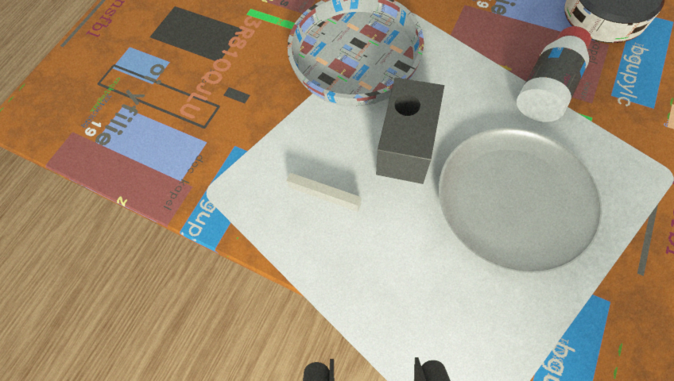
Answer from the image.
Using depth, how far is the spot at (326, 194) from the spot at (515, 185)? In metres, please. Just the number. 0.175
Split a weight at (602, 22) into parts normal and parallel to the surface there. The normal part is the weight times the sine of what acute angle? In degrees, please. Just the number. 1
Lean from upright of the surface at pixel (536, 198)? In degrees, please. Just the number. 90
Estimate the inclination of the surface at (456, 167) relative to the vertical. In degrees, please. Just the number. 66
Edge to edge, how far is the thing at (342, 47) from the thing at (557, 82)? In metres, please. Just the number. 0.101
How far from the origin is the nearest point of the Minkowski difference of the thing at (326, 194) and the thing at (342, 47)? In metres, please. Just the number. 0.090
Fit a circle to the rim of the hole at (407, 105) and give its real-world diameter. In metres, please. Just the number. 0.023
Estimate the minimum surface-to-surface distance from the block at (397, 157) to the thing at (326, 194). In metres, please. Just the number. 0.033
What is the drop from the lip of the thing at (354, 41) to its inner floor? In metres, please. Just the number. 0.019
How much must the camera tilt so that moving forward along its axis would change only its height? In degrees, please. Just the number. 23
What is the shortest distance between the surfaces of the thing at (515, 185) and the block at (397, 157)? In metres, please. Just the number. 0.013
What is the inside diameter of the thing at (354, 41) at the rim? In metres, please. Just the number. 0.135
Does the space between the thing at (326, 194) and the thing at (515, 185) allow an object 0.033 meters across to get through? Yes.
